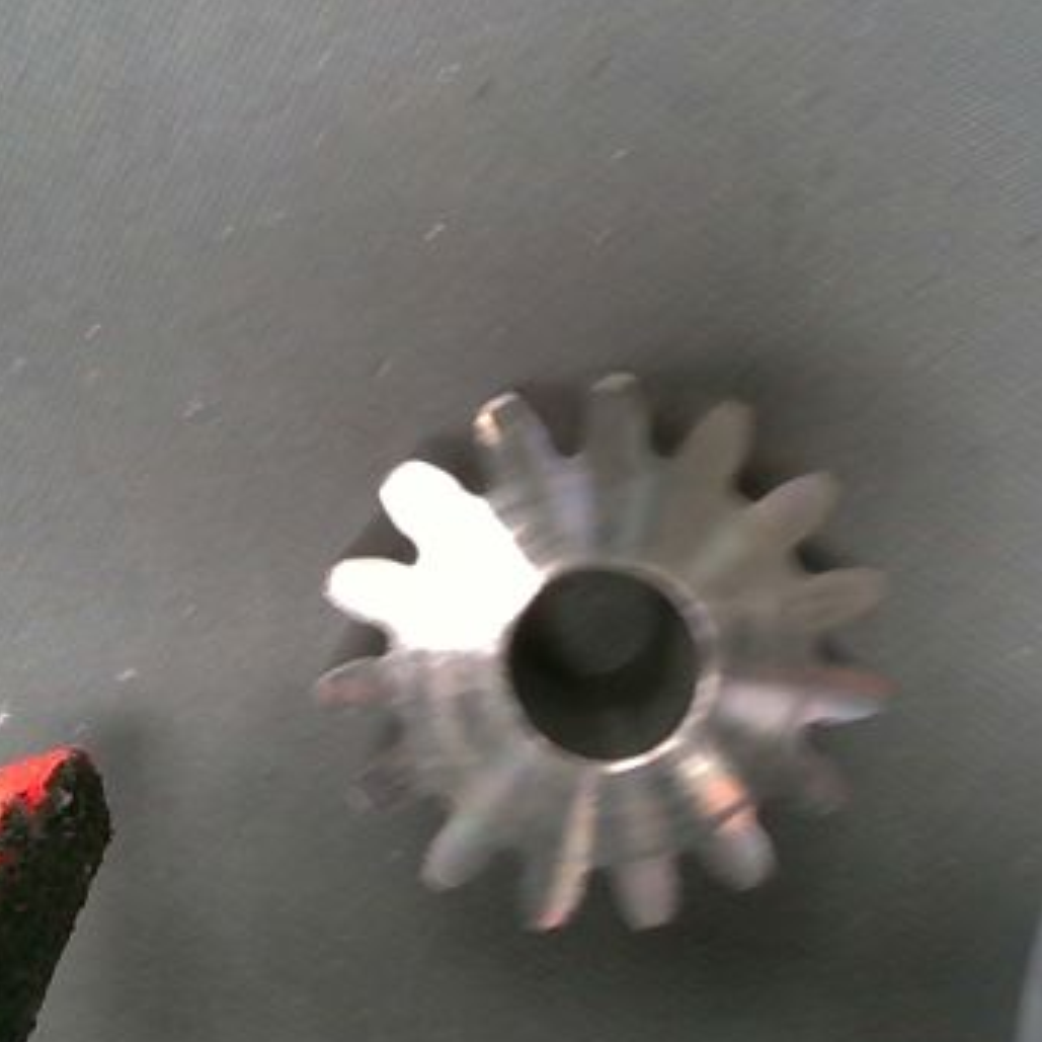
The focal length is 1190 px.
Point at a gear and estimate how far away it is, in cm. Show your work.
Pixel: (606, 672)
Edge pixels: (370, 773), (794, 554)
Span in the image = sqrt((794 - 370)**2 + (773 - 554)**2) = 477 px
Actual span ~ 4.3 cm
Distance = focal length * actual span / span in the image = 1190 * 4.3 / 477 = 10.7 cm
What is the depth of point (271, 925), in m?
0.12
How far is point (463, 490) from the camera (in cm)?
9.9
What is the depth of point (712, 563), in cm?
9.9
